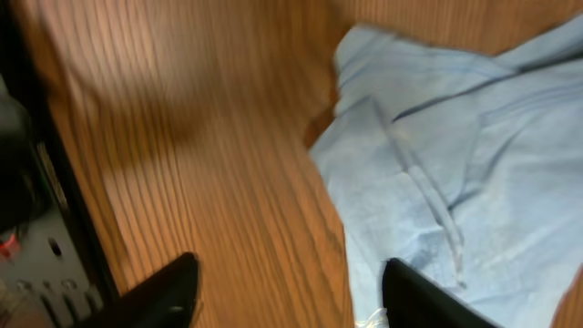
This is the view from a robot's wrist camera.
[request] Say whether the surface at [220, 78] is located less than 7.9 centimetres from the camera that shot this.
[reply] no
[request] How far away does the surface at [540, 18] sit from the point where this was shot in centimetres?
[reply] about 17.4 centimetres
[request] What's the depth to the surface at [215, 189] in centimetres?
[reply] about 22.4 centimetres
